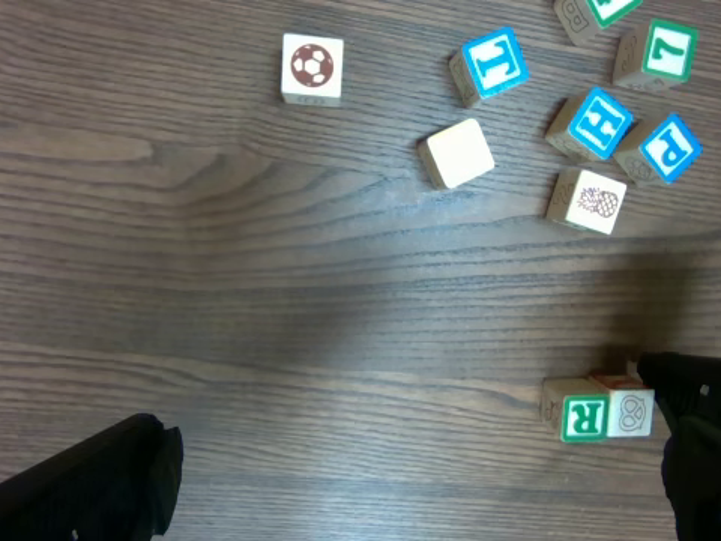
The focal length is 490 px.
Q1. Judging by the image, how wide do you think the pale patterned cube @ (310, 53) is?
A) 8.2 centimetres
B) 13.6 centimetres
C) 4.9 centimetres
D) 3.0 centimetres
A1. D

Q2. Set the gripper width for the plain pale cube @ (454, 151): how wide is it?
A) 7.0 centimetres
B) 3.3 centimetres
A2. B

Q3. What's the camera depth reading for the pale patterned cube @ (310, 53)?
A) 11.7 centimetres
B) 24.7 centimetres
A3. B

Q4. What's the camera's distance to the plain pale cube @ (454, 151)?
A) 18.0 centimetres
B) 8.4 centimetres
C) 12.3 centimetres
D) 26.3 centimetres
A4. D

